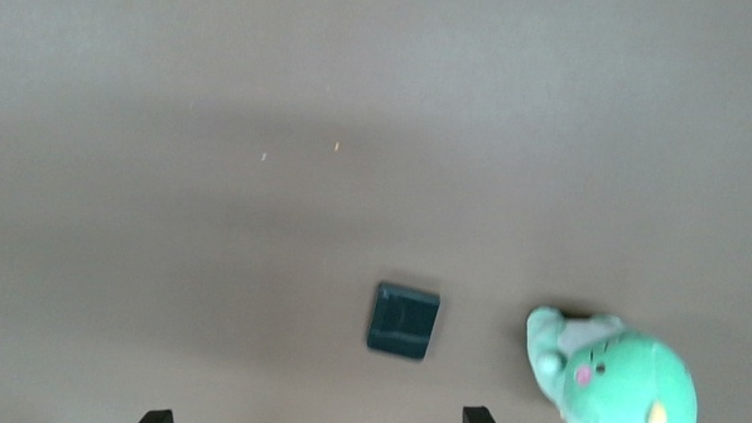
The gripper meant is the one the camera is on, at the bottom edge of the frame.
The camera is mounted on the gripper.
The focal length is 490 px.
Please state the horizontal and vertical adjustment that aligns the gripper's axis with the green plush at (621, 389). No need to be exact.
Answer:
23 cm to the right, 9 cm down.
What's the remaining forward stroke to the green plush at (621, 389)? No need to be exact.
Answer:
22 cm.
